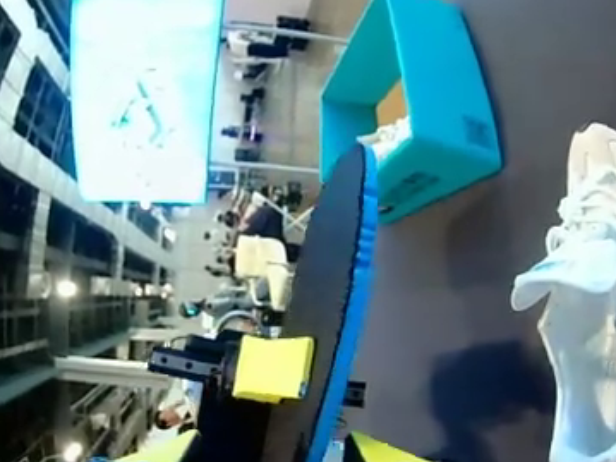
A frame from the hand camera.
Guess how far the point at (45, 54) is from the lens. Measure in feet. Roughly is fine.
12

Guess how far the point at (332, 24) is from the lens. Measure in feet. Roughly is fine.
13

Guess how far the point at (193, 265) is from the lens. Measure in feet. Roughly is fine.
21

